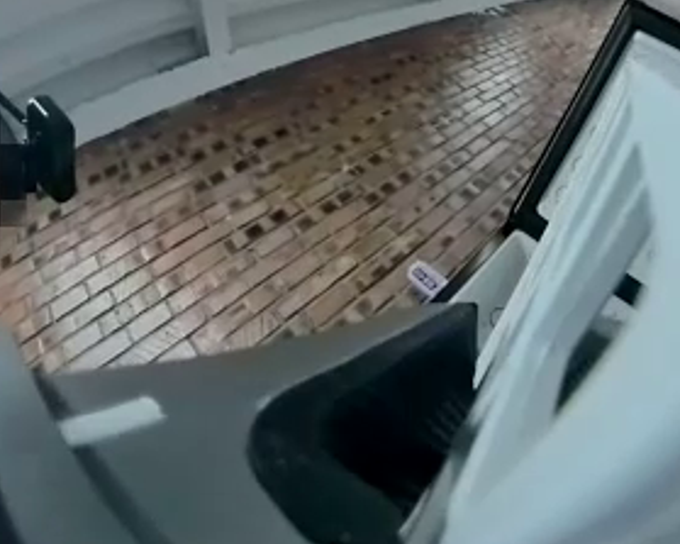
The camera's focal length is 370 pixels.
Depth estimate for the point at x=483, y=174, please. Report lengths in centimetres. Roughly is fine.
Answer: 115 centimetres
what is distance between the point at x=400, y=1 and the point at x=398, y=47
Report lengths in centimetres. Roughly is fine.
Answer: 85 centimetres
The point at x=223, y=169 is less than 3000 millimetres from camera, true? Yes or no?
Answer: yes
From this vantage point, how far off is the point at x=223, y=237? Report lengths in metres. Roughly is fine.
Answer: 1.09 metres
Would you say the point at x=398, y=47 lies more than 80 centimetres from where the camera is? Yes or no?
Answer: yes
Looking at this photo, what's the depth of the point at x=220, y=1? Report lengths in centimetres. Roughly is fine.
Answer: 139 centimetres
